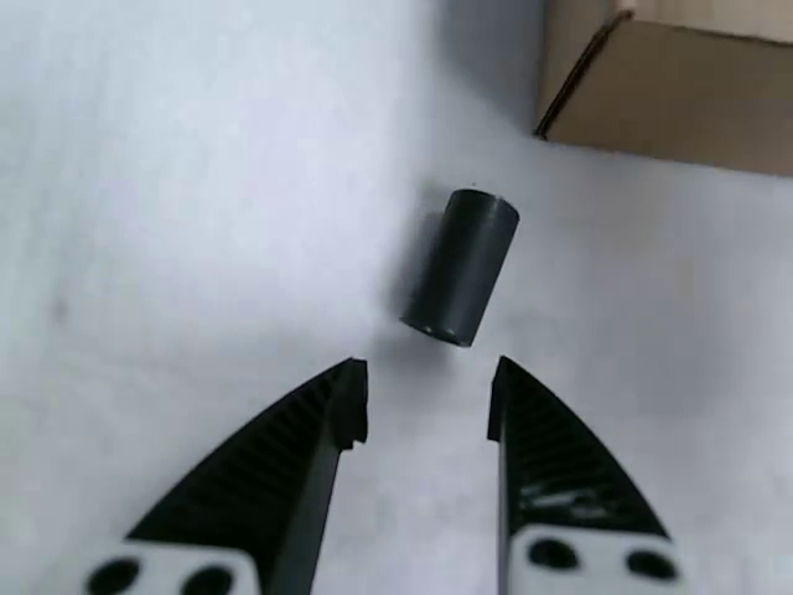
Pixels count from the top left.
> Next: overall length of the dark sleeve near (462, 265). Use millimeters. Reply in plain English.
The length of the dark sleeve near (462, 265) is about 41 mm.
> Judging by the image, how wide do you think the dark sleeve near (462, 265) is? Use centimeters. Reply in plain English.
To grasp the dark sleeve near (462, 265), the gripper must open about 1.9 cm.
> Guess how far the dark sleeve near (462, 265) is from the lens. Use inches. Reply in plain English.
The depth of the dark sleeve near (462, 265) is 5.8 in.
